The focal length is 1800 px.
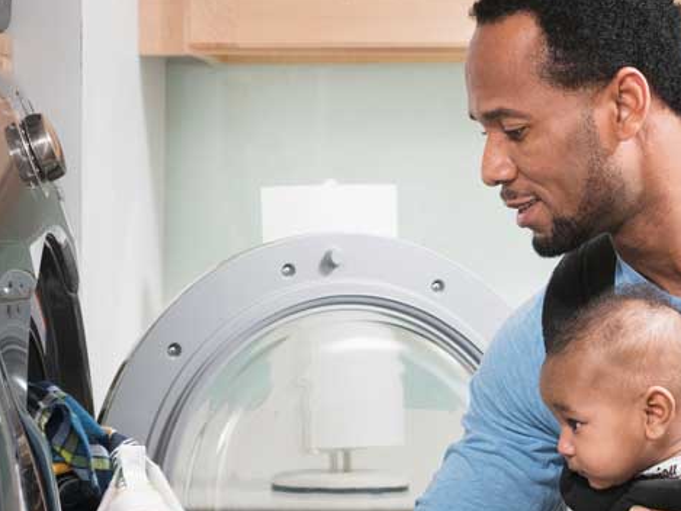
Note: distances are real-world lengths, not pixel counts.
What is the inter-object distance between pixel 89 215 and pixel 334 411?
1.49 feet

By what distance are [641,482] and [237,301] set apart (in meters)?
0.66

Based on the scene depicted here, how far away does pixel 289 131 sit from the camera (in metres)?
2.89

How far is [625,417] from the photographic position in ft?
5.43

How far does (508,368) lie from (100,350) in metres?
0.77

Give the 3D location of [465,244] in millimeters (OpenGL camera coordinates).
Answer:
(197, 18, -2861)

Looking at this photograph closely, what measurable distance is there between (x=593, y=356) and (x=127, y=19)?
108cm

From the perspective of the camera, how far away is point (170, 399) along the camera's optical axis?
213cm

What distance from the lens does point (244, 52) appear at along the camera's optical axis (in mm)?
2606

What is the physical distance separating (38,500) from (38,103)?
106 centimetres

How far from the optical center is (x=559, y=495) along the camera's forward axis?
1.86 meters

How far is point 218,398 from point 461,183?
819 millimetres

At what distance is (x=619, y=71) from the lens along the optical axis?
1.80 metres

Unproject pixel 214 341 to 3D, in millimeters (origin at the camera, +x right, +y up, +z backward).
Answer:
(-144, -101, -2128)

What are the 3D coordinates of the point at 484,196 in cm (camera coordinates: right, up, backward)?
(23, 9, -285)

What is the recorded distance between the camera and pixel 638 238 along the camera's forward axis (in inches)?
71.4

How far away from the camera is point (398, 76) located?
287 centimetres

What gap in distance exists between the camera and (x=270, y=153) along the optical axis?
2890mm
